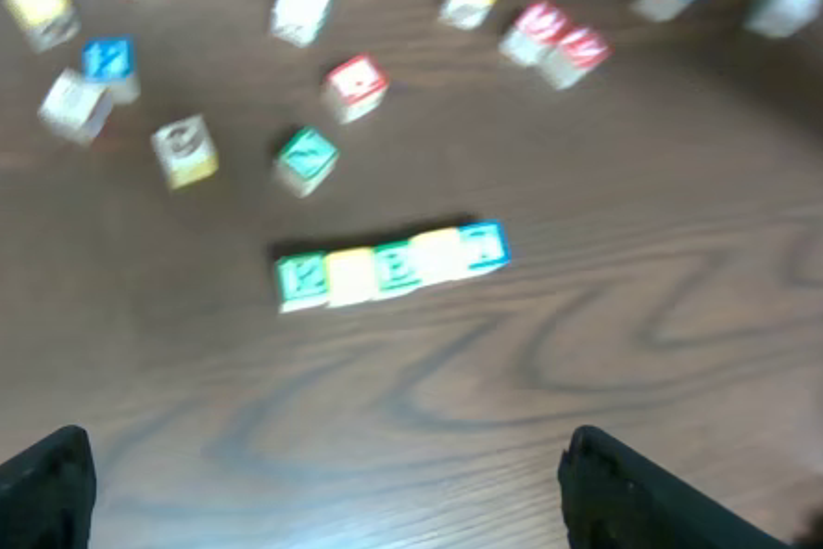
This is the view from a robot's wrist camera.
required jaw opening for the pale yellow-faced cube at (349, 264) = 3.1 centimetres.
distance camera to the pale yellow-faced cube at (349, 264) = 38.8 centimetres.
